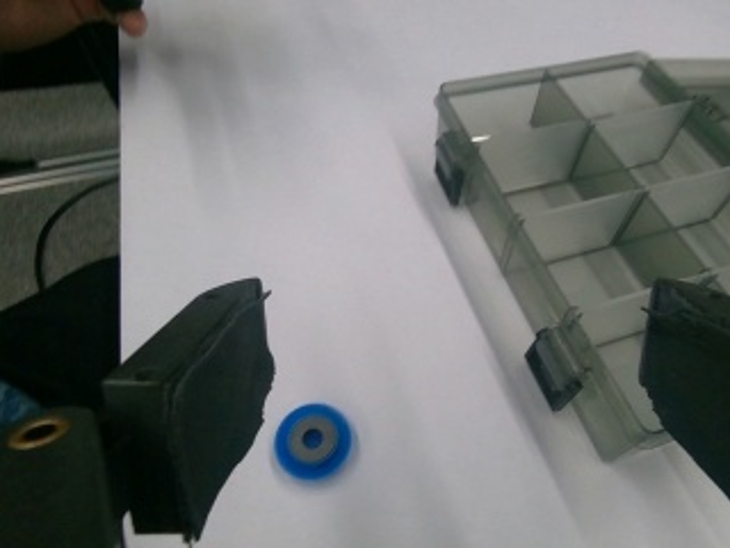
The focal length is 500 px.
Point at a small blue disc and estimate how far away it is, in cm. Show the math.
Position in the image: (311, 446)
Edge pixels: (274, 441), (350, 441)
Apparent span = 350 − 274 = 76 px
True span ≈ 2.9 cm
Distance from the camera = focal length × true span ÷ apparent span = 500 × 2.9 ÷ 76 = 19.1 cm
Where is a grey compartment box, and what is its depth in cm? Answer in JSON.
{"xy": [637, 202], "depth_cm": 22.7}
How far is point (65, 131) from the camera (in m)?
1.265
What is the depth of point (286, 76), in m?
0.330
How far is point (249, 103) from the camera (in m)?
0.313
